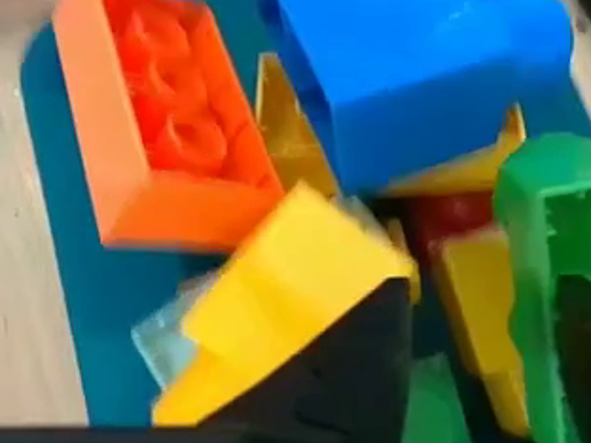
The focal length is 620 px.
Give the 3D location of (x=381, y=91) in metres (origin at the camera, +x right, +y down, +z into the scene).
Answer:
(0.016, -0.024, 0.112)

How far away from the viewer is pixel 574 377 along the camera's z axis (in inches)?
3.42

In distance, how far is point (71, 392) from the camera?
203 mm

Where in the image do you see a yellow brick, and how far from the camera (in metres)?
(277, 296), 0.122 metres

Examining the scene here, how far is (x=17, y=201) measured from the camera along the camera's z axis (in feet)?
0.723

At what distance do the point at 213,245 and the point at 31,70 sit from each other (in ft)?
0.223

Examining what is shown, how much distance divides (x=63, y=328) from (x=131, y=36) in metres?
0.108

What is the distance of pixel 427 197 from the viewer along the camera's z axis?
15.1cm

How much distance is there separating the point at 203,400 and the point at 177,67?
0.070m

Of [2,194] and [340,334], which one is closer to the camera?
[340,334]

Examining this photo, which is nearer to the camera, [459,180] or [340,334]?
[340,334]

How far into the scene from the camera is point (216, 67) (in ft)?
0.472

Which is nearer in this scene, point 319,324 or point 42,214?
point 319,324

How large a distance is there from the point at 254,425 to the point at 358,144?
2.85 inches

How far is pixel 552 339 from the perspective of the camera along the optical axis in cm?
9.4

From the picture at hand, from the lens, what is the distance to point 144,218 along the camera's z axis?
129 mm

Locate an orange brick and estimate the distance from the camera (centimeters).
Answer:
[163, 106], 13.3 centimeters

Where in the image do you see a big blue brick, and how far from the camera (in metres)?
(391, 21), 0.116 metres

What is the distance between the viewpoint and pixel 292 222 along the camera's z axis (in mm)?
126

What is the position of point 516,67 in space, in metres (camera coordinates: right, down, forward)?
(0.044, -0.031, 0.116)
